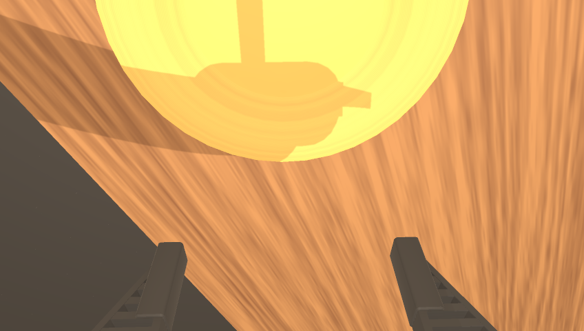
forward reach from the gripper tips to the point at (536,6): 16.5 centimeters
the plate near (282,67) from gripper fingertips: 15.7 centimeters
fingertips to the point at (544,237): 36.7 centimeters
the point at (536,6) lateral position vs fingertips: right: 16.6 centimeters
